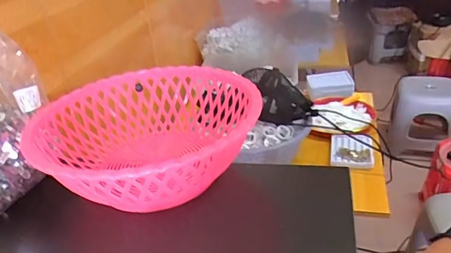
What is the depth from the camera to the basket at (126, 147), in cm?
57.0
